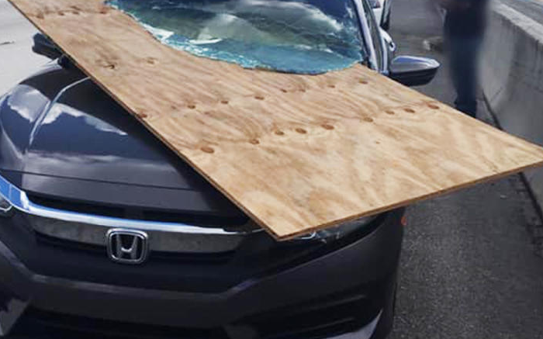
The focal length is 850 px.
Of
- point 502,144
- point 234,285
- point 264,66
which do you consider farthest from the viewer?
point 264,66

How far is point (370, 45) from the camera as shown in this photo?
5269mm

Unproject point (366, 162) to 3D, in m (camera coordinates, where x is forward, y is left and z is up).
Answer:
(3.48, -0.39, 0.03)

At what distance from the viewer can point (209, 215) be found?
10.2ft

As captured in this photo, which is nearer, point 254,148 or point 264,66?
point 254,148

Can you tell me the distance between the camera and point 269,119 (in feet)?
12.7

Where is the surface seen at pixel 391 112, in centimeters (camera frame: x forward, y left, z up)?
(420, -59, 28)

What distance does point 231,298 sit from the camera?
305 centimetres

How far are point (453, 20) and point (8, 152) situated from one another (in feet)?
18.6

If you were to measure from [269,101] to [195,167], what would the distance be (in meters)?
1.03

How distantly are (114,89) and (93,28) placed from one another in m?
1.13

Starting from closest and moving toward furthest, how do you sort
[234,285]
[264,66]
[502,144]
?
[234,285] → [502,144] → [264,66]

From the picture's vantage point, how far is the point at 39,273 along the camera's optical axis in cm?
311

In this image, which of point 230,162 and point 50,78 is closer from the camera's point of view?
point 230,162

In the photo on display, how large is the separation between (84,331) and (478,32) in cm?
590

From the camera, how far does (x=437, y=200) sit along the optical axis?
6.38m

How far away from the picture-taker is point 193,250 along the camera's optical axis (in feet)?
10.2

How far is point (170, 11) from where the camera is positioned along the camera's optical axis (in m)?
5.36

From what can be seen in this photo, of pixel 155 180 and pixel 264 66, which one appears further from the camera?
pixel 264 66

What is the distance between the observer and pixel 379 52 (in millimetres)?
5443

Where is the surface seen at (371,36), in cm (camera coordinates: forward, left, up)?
(544, -64, 86)

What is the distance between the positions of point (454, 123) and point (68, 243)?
197cm

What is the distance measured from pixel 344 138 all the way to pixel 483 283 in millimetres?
1497
